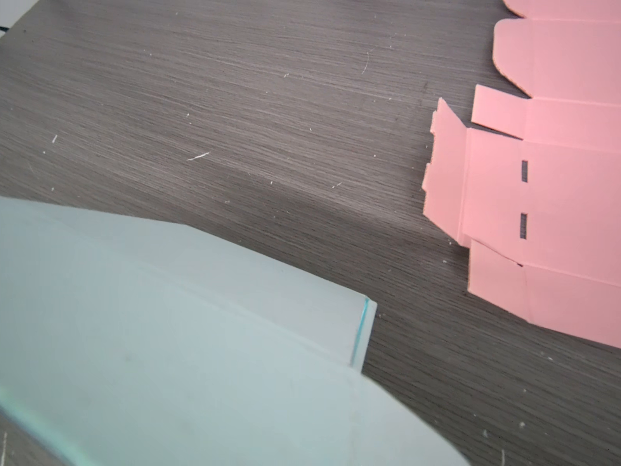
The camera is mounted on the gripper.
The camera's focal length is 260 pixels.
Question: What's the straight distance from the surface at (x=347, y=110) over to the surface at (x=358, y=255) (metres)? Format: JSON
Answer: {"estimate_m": 0.136}

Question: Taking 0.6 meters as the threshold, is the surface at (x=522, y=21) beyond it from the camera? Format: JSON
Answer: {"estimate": false}

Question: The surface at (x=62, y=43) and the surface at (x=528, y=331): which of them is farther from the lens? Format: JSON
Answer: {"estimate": "surface at (x=62, y=43)"}

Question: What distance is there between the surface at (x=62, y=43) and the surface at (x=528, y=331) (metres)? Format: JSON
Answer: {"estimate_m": 0.607}

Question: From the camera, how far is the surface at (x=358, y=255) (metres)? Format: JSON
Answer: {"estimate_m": 0.200}

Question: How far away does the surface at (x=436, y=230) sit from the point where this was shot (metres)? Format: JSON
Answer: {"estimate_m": 0.199}

